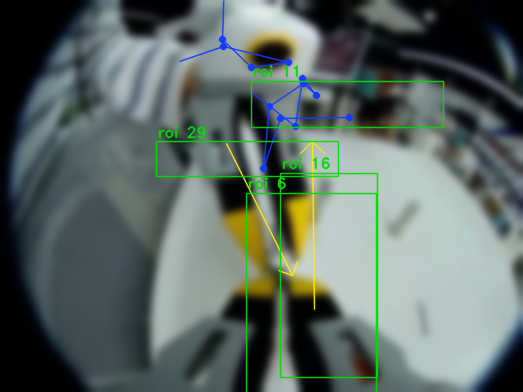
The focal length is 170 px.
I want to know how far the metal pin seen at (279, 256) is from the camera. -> 115 mm
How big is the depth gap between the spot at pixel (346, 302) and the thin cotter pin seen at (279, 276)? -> 34 mm
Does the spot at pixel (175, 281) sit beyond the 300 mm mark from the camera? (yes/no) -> no
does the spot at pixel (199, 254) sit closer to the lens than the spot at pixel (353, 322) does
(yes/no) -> no
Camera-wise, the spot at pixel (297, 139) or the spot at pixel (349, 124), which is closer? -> the spot at pixel (297, 139)
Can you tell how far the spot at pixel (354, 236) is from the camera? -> 215 mm
